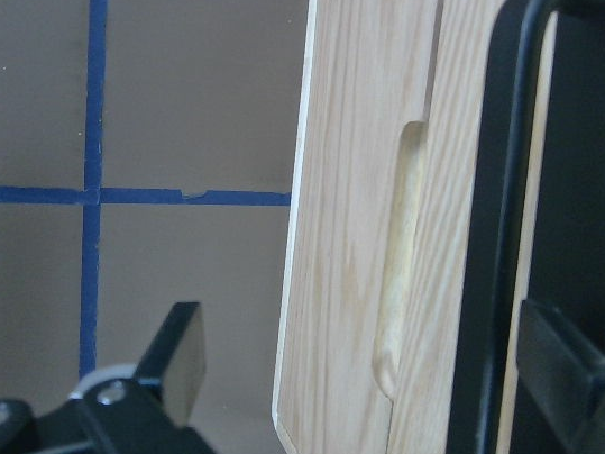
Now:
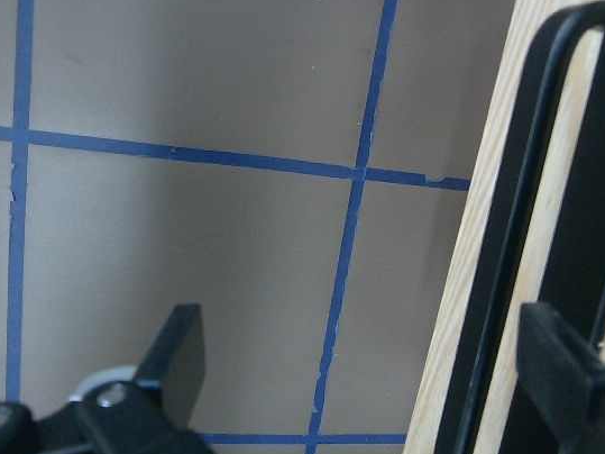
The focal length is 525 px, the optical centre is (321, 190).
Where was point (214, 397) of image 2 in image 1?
out of view
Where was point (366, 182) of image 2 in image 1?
[103, 206]
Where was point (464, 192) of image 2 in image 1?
[234, 207]
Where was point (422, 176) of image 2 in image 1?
[177, 192]
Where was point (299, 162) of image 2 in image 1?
[3, 188]
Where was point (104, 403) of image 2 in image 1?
on the gripper
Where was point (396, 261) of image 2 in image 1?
[161, 299]
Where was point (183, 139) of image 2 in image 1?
out of view
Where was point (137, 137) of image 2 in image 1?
out of view
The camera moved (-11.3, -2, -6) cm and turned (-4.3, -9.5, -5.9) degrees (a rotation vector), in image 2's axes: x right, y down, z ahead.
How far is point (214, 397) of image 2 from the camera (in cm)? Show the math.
Match in image 1: out of view, so can't triangulate
Depth by eye ≈ 42.3 cm
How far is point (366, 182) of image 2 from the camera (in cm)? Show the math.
Match in image 1: (103, 206)
Lens distortion: small
Without the rotation = (103, 206) rotated by (4.3, 9.5, 5.9) degrees = (200, 150)
Disparity in x = 200 − 366 = -166 px
Pixels from centre = 200 − 321 = -121 px
Depth = (focal length × move right − pixels from centre × move ahead) ÷ disparity = (525 × (-11.3) − (-121) × (-6)) ÷ (-166) = (-5932.5 − 726) ÷ (-166) = -6658.5 ÷ (-166) = 40.1 cm
